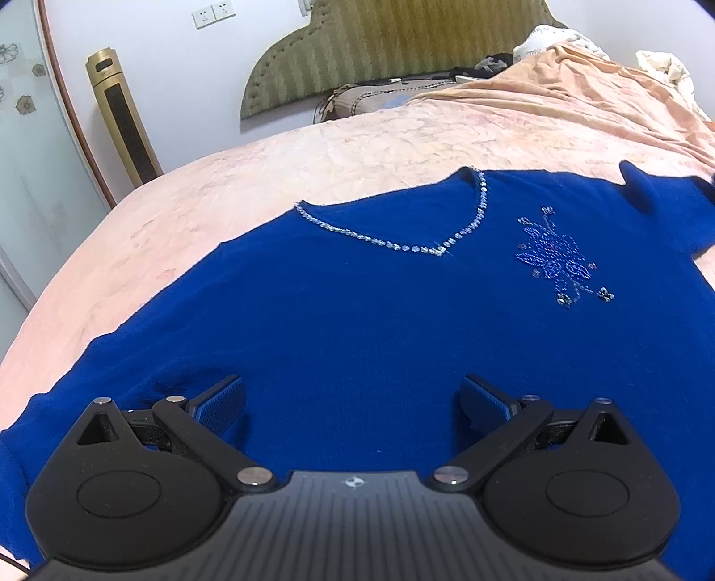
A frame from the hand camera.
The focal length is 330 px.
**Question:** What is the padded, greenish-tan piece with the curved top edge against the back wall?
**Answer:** A bed headboard

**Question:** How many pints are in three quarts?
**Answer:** There are six pints in three quarts.

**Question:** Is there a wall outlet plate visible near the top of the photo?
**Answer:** Yes, there is

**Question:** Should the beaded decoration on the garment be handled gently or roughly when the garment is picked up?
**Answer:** Gently

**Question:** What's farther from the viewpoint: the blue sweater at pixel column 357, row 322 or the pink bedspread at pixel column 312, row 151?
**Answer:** The pink bedspread

